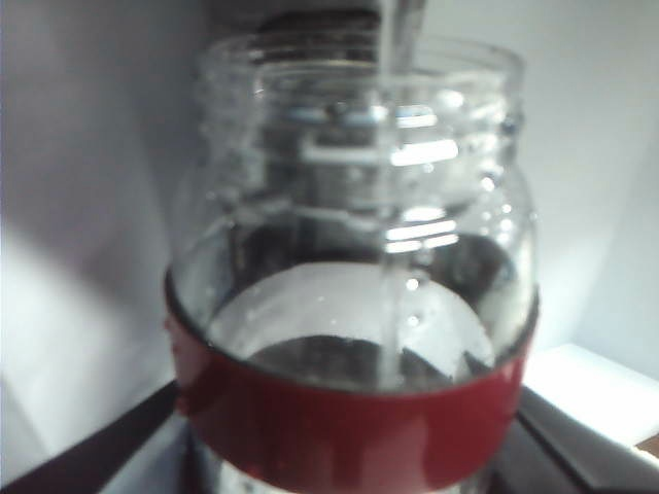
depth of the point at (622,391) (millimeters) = 236
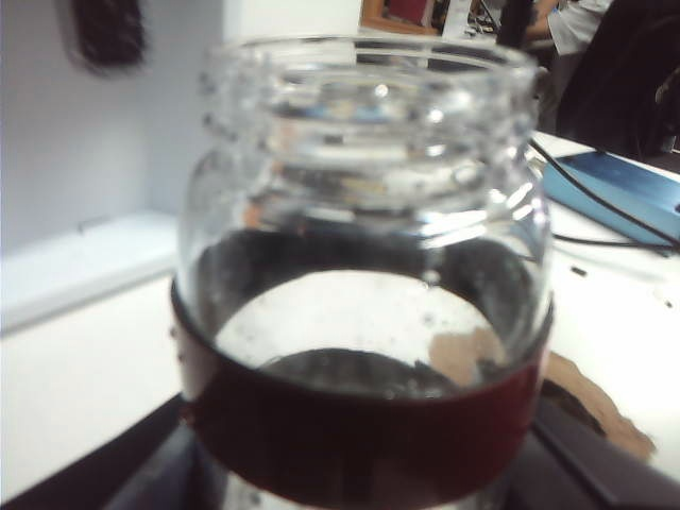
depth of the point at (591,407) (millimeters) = 272
